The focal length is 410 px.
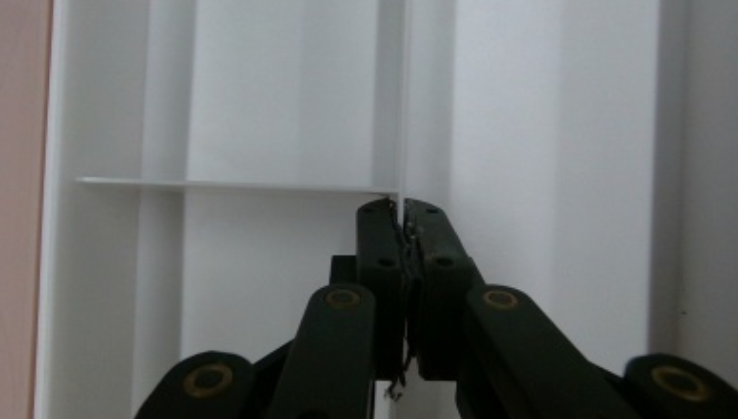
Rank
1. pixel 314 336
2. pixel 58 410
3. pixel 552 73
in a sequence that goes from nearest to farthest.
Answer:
pixel 314 336 → pixel 58 410 → pixel 552 73

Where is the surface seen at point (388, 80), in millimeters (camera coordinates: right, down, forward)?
(8, -55, 177)

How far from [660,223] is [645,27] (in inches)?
3.34

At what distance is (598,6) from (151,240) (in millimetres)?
219

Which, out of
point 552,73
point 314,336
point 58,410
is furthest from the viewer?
point 552,73

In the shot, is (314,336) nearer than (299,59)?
Yes

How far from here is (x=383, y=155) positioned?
17.6 cm

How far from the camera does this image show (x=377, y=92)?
17.7 centimetres

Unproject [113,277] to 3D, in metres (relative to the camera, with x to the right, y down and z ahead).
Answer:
(-0.105, 0.028, 0.165)

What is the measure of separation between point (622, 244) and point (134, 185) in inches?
8.15

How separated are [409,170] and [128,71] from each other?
12.7 cm

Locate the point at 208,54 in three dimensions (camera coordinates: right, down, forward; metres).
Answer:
(-0.071, -0.068, 0.180)

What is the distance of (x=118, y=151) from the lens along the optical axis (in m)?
0.169

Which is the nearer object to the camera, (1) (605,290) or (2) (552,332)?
(2) (552,332)

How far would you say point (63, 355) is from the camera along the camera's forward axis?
0.456 feet

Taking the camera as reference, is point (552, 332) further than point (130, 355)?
No

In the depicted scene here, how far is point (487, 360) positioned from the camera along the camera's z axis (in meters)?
0.065

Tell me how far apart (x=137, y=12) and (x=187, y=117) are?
0.050m

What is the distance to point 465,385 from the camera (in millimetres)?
79

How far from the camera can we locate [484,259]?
175 millimetres

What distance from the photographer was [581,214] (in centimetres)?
17.6

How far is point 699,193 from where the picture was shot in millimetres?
177

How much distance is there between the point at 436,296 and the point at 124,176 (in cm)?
15.0
